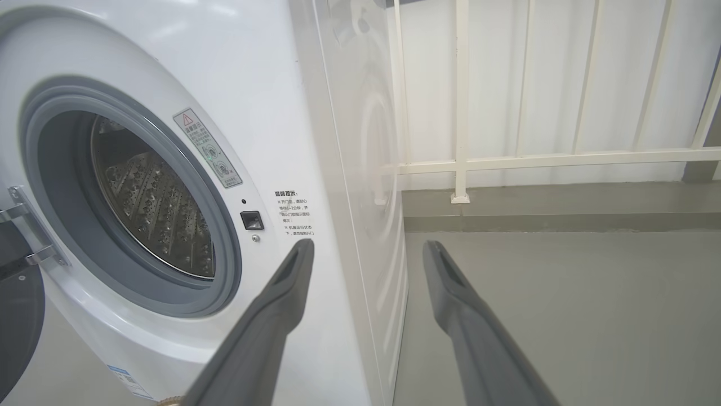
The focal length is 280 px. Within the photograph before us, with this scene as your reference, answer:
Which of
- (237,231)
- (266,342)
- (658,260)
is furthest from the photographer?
(658,260)

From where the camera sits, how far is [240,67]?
0.20 m

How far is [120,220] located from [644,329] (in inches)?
41.52

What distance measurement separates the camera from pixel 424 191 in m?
1.09

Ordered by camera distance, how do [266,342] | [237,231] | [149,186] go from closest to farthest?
[266,342]
[237,231]
[149,186]

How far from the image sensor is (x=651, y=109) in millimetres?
791

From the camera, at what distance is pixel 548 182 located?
1033 mm

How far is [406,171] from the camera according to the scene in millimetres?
1020

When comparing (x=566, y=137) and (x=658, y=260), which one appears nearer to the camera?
(x=658, y=260)

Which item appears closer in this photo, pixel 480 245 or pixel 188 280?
pixel 188 280

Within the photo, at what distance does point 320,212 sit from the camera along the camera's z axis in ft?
0.79

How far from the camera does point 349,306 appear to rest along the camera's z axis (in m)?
0.29

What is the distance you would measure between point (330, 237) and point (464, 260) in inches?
28.27

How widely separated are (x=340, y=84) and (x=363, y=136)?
0.09 m

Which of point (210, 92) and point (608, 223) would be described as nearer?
point (210, 92)

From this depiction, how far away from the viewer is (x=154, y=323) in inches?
17.01

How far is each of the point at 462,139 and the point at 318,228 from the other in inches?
32.41

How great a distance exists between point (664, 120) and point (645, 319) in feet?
2.04

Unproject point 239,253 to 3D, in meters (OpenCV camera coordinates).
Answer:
(-0.136, 0.058, 0.315)

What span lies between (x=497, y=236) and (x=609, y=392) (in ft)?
1.72

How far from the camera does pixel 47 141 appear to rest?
325 millimetres

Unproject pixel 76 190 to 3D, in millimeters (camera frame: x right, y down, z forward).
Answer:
(-417, -18, 394)

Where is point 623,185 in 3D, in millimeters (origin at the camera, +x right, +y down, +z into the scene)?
(954, -62, 961)
